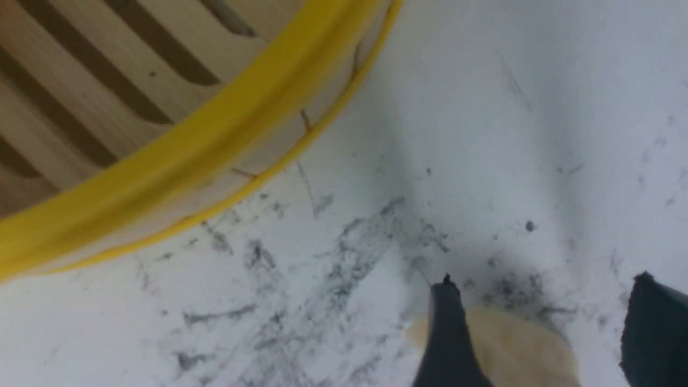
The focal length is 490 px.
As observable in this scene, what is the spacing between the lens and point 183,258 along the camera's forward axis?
130 mm

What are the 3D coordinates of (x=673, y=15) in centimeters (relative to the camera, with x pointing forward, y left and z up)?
(14.0, -9.5, 5.3)

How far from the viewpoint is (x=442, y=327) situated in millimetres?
97

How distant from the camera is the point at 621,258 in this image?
13.7 cm

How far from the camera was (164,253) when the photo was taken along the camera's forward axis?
0.13 m

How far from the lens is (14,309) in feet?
0.42

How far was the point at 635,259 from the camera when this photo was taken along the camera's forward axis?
0.451 feet

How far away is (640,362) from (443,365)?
6.2 centimetres

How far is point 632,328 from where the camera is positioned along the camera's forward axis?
0.12 m

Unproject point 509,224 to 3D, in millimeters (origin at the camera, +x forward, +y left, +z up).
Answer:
(136, -46, -7)

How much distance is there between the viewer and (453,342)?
3.60 inches

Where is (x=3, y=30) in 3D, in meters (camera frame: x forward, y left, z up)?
(0.122, 0.085, 0.042)

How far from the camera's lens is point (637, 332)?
0.382 ft
